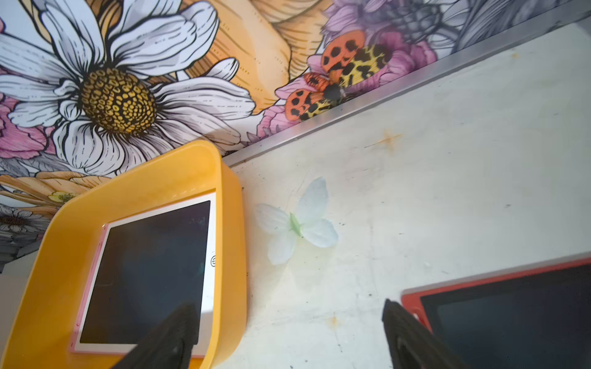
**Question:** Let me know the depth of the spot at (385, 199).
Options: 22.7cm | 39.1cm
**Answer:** 22.7cm

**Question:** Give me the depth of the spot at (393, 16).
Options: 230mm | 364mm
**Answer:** 230mm

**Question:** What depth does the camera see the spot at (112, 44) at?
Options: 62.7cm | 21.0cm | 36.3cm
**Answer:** 21.0cm

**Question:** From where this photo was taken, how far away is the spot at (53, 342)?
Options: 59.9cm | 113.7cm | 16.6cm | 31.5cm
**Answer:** 31.5cm

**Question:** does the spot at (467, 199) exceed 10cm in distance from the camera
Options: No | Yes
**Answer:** Yes

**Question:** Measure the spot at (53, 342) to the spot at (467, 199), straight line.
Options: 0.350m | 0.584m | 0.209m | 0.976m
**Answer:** 0.584m

